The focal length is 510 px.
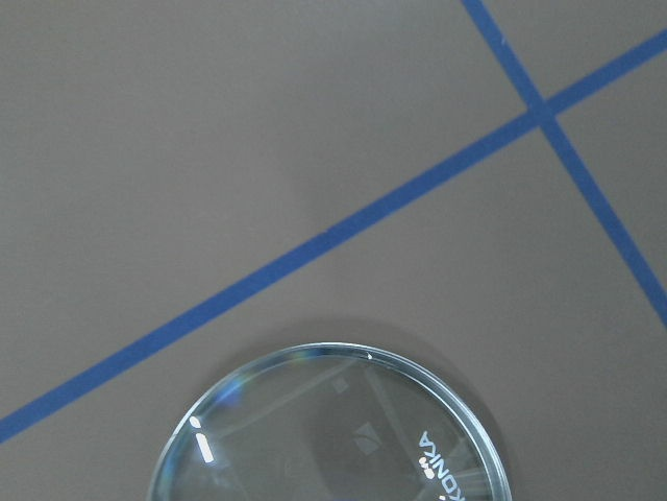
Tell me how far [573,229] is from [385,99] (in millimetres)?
135

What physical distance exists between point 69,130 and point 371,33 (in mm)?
186

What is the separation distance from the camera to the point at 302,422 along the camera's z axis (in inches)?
10.84

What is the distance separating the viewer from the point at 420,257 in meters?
0.292

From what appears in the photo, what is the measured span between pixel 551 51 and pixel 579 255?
0.126m

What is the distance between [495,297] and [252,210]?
14.7cm

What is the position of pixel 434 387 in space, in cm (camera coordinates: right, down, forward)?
(3.2, 7.5, 27.7)

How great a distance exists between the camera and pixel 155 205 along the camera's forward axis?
0.287m

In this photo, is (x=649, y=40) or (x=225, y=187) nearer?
(x=225, y=187)

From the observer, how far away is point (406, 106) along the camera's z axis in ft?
0.996

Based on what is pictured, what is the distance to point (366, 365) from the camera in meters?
0.279

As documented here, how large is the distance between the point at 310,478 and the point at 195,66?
0.802 ft

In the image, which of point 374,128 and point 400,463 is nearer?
point 400,463

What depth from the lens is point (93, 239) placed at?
0.282m

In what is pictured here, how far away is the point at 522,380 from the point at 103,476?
23.1 centimetres

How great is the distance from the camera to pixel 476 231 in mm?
295

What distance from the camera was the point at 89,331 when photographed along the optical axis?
275 mm

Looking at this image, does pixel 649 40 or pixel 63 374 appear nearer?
pixel 63 374

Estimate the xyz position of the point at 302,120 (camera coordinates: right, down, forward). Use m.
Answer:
(-0.043, -0.077, 0.300)

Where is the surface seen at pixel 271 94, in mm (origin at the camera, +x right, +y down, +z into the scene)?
(-62, -93, 301)

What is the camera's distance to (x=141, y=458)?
267mm
